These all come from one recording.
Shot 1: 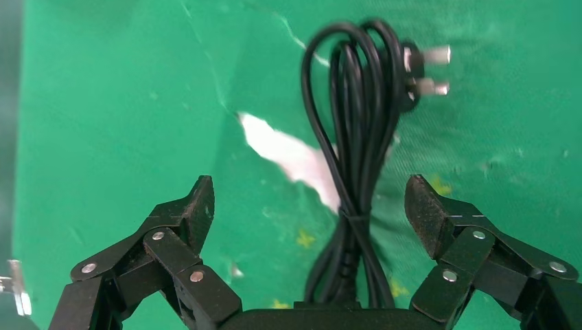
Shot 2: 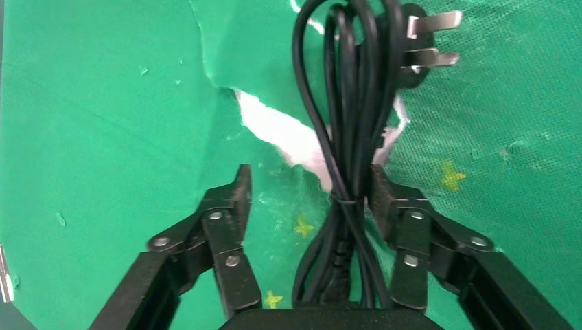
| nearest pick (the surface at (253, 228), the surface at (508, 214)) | the surface at (508, 214) |
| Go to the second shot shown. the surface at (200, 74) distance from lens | 205mm |
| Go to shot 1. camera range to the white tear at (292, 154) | 205mm |
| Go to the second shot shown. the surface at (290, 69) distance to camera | 181mm |
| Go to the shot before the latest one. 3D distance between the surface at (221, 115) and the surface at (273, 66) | 54mm |
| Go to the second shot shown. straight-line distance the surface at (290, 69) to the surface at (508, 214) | 144mm |
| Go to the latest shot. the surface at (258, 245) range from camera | 217mm |
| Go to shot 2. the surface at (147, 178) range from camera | 243mm |
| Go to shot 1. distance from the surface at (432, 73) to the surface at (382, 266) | 124mm |
